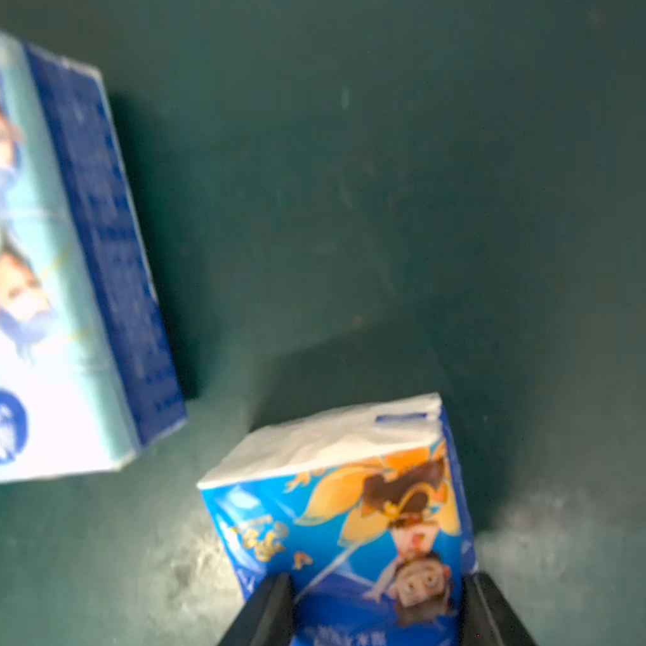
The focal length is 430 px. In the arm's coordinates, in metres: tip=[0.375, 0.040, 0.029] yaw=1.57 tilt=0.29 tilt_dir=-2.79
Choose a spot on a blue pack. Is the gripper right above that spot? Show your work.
Blue pack: at (337, 509)
Spot straight below the gripper: (357, 609)
Gap right in the image ≈ -0.003 m
Gap up in the image ≈ 0.028 m
Image right, in the arm's axes = (cos(yaw), sin(yaw)) = (cos(1.57), sin(1.57)) = (0.001, 1.000)
Image up, in the arm's axes = (-sin(yaw), cos(yaw)) = (-1.000, 0.001)
Move = gap right × image right + gap up × image up = -0.003 × (0.001, 1.000) + 0.028 × (-1.000, 0.001) = (-0.028, -0.003) m
Target = tip + move = (0.375, 0.040) + (-0.028, -0.003) = (0.347, 0.037) m
Length of the move = √((-0.028)² + (-0.003)²) = 0.028 m
Lined up (within 0.02 m)? 0.028 ≥ 0.02, so no
